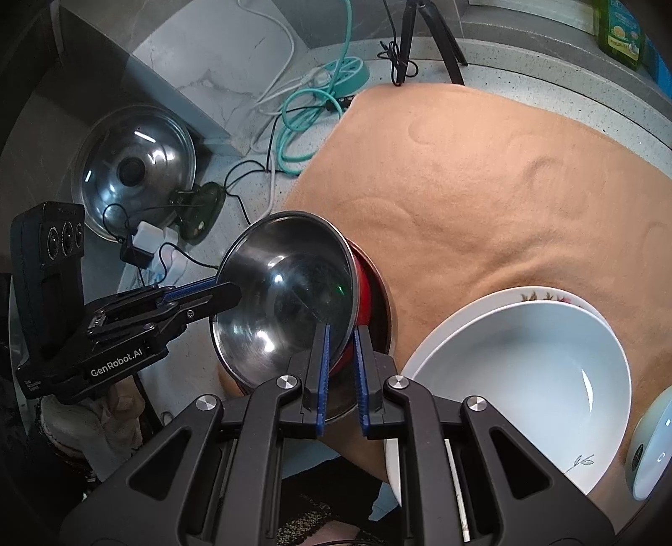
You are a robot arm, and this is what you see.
Question: Next: depth of pixel 390,182 minus depth of pixel 378,465. [cm]
Answer: 7.6 cm.

Question: Between pixel 164,122 and pixel 390,182, how far is it? [cm]
Answer: 52.7 cm.

Question: Say whether pixel 436,163 is located less than 10 cm from the camera that shot this.
Answer: No.

Question: Which sits further from the lens, pixel 418,315 or pixel 164,122?
Answer: Pixel 164,122.

